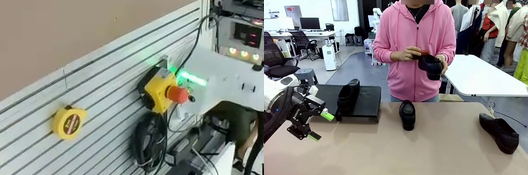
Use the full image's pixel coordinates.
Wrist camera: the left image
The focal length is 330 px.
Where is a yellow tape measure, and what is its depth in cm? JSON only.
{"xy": [70, 122], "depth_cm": 56.7}
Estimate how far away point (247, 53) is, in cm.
281.6
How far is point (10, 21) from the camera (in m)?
0.284
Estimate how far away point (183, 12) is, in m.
0.816
